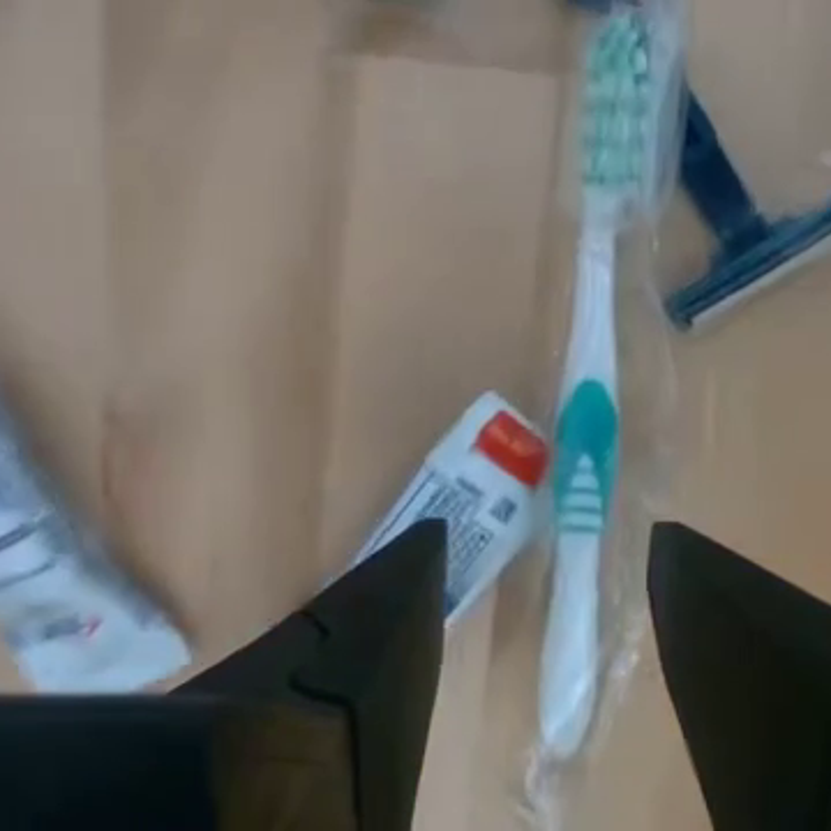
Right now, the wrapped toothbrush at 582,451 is 0.044 meters from the gripper tips.
